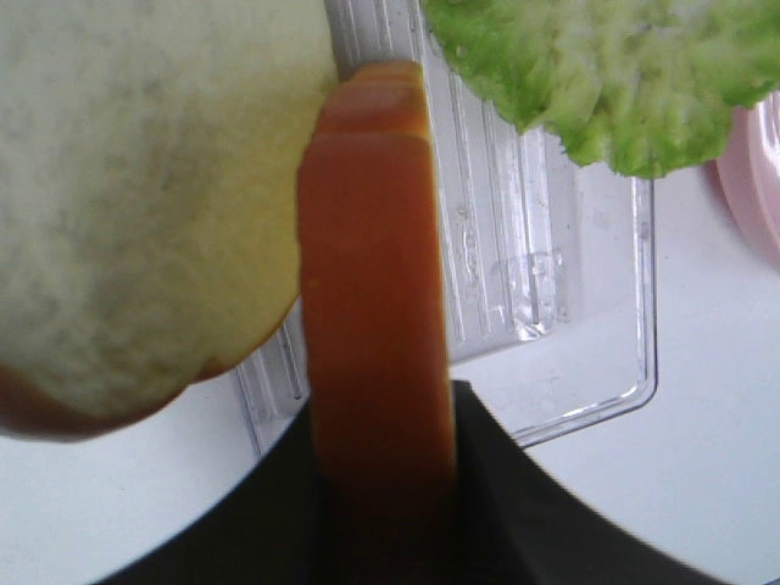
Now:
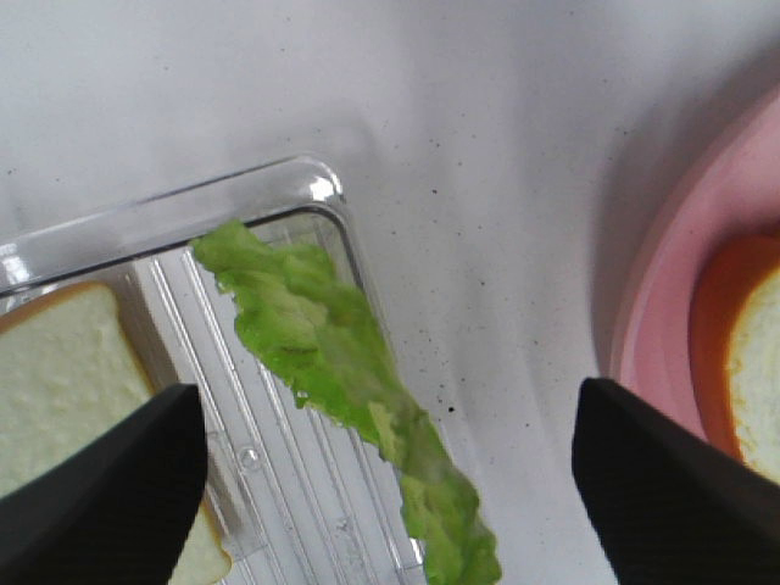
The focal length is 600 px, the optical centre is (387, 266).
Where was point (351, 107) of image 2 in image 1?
out of view
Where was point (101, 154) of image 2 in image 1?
out of view
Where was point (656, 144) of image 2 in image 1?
out of view
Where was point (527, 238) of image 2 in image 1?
out of view
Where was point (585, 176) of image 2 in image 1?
out of view
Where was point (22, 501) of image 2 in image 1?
on the gripper
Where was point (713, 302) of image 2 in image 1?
out of view
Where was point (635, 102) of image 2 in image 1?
out of view
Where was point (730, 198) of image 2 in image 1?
out of view
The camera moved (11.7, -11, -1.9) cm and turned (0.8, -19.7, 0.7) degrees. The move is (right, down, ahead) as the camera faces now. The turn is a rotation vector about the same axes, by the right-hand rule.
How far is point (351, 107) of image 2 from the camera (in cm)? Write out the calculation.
Match in image 1: out of view, so can't triangulate
Estimated depth ~ 18.4 cm
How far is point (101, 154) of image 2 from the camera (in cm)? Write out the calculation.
Match in image 1: out of view, so can't triangulate
Estimated depth ~ 18.9 cm
